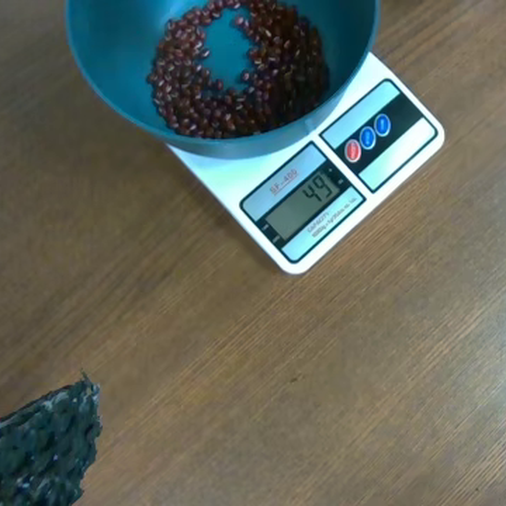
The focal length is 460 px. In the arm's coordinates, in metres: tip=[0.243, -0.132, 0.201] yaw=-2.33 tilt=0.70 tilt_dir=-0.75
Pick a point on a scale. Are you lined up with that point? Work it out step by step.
Scale: pixel (408, 141)
Going straight down, the gripper lands at: (317, 382)
Gap right in the image ~ 0.064 m
Gap up in the image ~ 0.165 m
Image right, in the arm's axes = (cos(yaw), sin(yaw)) = (cos(-2.33), sin(-2.33)) = (-0.688, -0.725)
Image up, in the arm's axes = (-sin(yaw), cos(yaw)) = (0.725, -0.688)
Move = gap right * image right + gap up * image up = 0.064 * (-0.688, -0.725) + 0.165 * (0.725, -0.688) = (0.076, -0.160) m
New position = tip + move = (0.243, -0.132) + (0.076, -0.160) = (0.319, -0.292) m
Distance to move = sqrt(0.076**2 + (-0.160)**2) = 0.177 m
Lined up (within 0.02 m)? 0.177 >= 0.02, so no
